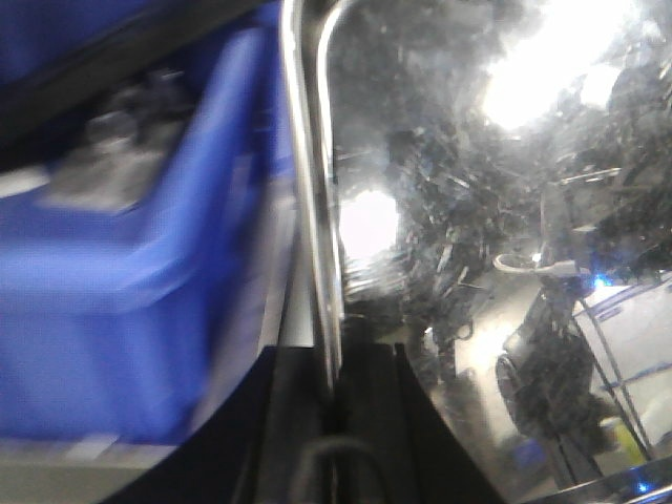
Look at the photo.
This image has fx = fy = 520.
the point at column 480, row 139 z-depth (inches): 5.2
the silver tray located at column 483, row 210 z-depth (inches): 5.5
the blue bin located at column 117, row 264 z-depth (inches): 9.1
the point at column 649, row 60 z-depth (inches): 5.1
the point at column 572, row 303 z-depth (inches): 6.3
the point at column 415, row 408 z-depth (inches): 3.4
